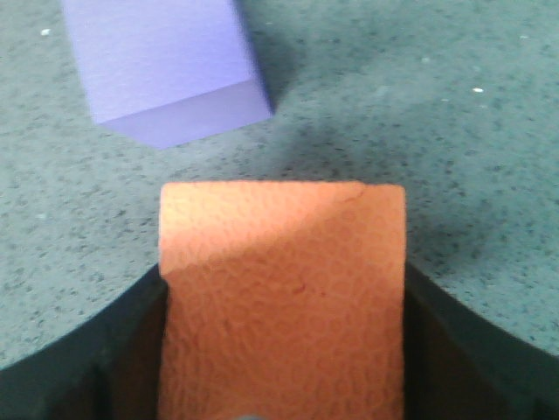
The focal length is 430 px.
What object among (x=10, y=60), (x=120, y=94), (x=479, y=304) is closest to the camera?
(x=120, y=94)

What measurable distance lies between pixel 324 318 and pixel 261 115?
124 millimetres

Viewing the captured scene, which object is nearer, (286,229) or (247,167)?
(286,229)

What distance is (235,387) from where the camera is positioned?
94 mm

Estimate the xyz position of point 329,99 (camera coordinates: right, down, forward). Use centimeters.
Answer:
(2.4, -4.4, 20.7)

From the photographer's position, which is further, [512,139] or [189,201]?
[512,139]

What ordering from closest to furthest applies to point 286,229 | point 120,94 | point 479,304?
point 286,229, point 120,94, point 479,304

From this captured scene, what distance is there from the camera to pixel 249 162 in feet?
0.688

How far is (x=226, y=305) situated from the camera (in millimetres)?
97

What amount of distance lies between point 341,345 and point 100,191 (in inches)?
6.44

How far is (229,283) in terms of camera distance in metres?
0.097

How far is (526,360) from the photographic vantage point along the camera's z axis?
70 millimetres

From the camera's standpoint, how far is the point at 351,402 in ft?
0.306

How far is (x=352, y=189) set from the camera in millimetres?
99

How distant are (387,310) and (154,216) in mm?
146

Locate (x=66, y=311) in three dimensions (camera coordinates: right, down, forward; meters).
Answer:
(-0.106, 0.060, 0.214)

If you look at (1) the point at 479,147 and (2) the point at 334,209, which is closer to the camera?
(2) the point at 334,209

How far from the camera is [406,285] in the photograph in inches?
3.82

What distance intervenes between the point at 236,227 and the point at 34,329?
17.3cm

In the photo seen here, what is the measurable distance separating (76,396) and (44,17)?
222mm

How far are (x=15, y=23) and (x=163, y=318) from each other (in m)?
0.209

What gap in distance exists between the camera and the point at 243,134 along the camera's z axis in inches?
8.29

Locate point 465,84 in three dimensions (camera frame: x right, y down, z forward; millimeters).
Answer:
(87, -50, 202)
